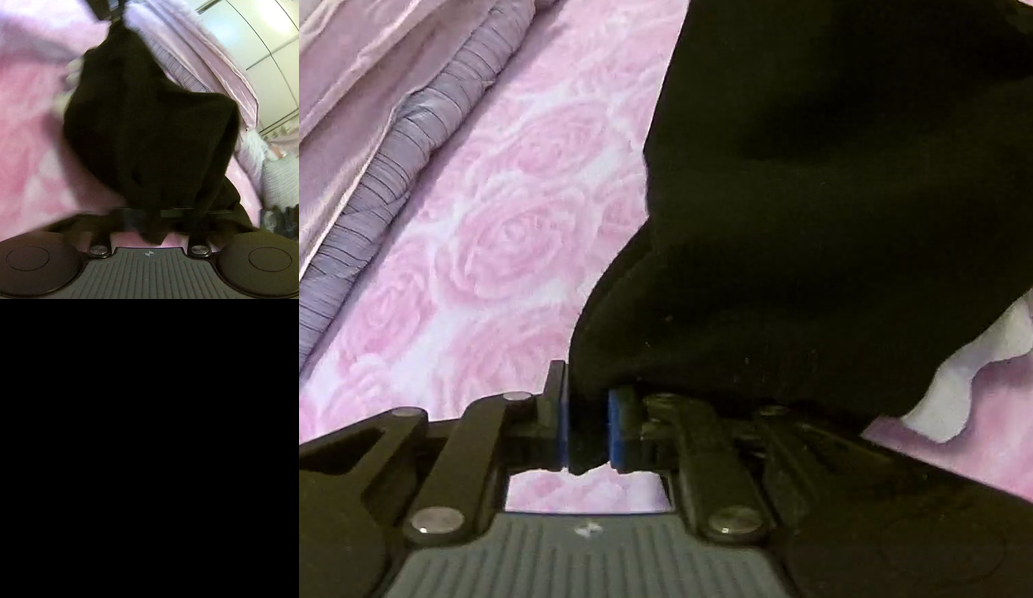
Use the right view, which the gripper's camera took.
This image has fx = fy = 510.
Depth comparison of the point at [994, 515] and the pink rose-patterned bedspread near [500, 227]: the farther is the pink rose-patterned bedspread near [500, 227].
Depth comparison of the point at [312, 195] and the point at [431, 342]: the farther is the point at [312, 195].
Depth comparison of the point at [421, 392] and the point at [510, 240]: the farther is the point at [510, 240].
